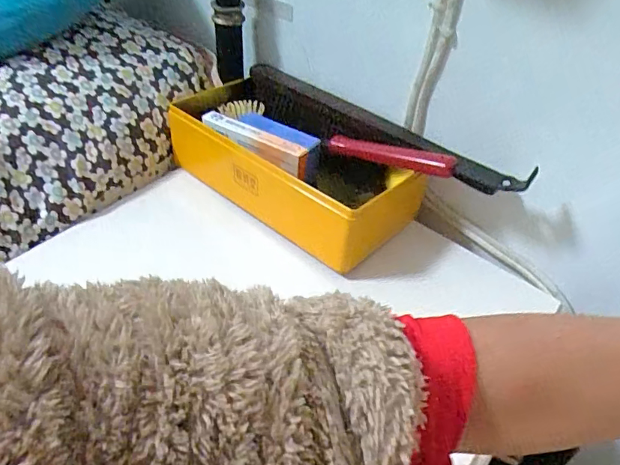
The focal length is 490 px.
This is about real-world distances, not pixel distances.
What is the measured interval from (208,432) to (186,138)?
1.618 feet

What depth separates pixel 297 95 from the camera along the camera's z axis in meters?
0.620

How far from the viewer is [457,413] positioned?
0.211m

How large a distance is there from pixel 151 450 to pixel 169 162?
1.728ft

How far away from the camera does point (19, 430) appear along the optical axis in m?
0.133

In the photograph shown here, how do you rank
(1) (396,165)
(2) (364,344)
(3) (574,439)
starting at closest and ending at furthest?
(2) (364,344), (3) (574,439), (1) (396,165)

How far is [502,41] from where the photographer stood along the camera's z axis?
1.601 feet

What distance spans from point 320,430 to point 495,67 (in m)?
0.448

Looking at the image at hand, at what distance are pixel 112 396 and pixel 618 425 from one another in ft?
0.737

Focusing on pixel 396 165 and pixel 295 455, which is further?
pixel 396 165

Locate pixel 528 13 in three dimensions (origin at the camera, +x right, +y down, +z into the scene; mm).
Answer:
(209, -210, 469)

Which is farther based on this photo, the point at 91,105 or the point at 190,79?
the point at 190,79

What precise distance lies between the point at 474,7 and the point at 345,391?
41.5cm

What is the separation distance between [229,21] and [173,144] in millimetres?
170

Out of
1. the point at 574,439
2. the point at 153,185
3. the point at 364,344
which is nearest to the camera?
the point at 364,344

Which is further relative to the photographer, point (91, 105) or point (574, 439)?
point (91, 105)

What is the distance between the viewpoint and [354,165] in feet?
1.854

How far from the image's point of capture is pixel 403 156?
53.3cm

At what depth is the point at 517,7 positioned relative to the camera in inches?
18.41

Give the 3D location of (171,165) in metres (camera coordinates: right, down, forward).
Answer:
(-0.181, -0.087, 0.642)

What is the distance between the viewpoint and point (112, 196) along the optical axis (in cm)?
59.3

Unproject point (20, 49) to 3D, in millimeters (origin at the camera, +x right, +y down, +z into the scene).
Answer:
(-340, -216, 578)

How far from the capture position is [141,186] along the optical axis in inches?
24.38
